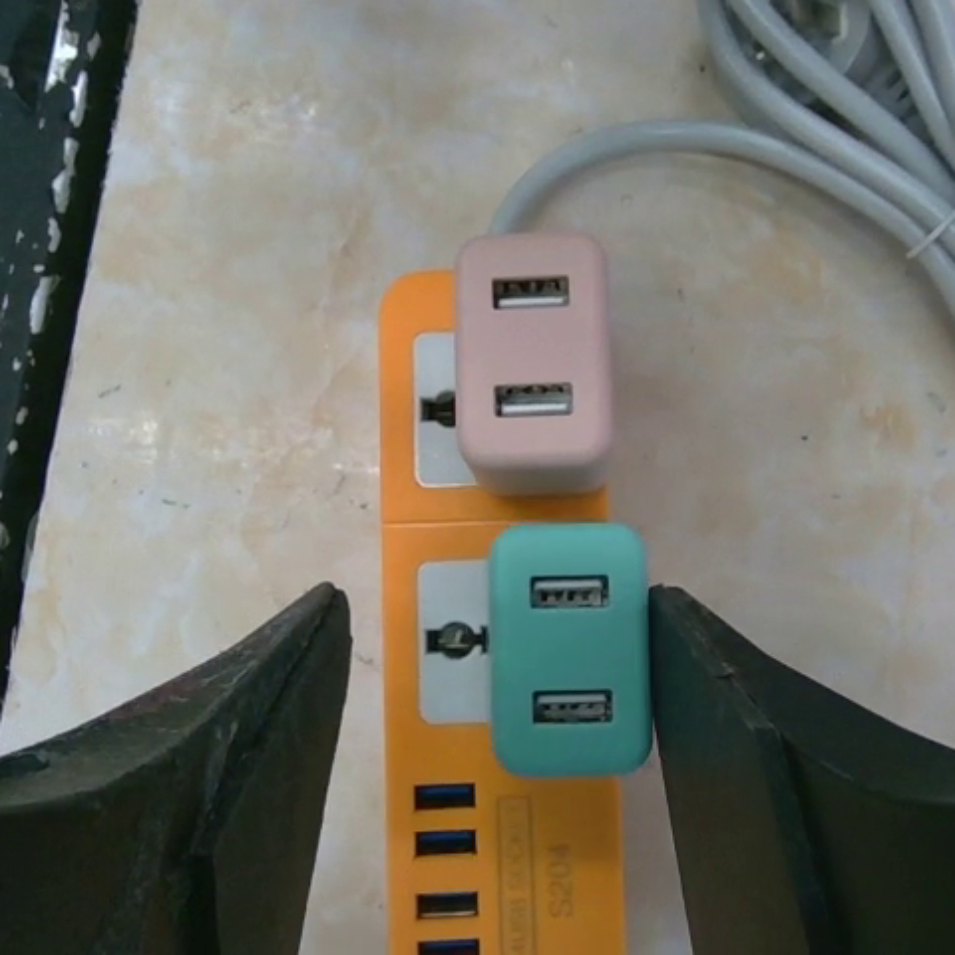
Operator: My fingers vs the orange socket strip at pixel (538, 880): how far apart, left to right?
Robot: 7 mm right
Operator: Relative to my fingertips, how far to the side is the teal USB plug at pixel (568, 568)?
Robot: 11 mm right
